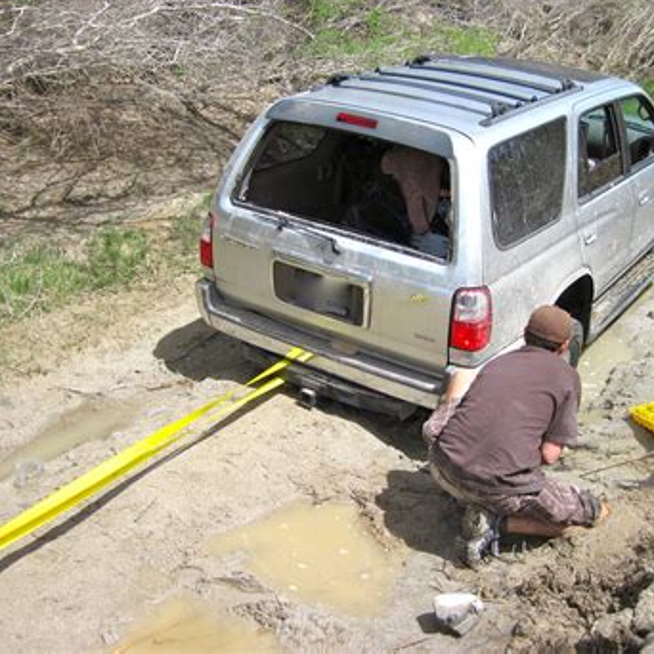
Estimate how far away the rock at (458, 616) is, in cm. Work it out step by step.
Edge pixels: (433, 609), (484, 609)
Real size ≈ 22.5 cm
Apparent size = 484 − 433 = 51 px
Focal length ≈ 920 px
Distance = focal length × real size / apparent size = 920 × 22.5 / 51 = 405.9 cm
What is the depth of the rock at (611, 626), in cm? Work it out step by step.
Edge pixels: (590, 633), (631, 621)
Real size ≈ 17.7 cm
Apparent size = √((631 − 590)² + (633 − 621)²) = 43 px
Distance = focal length × real size / apparent size = 920 × 17.7 / 43 = 378.7 cm
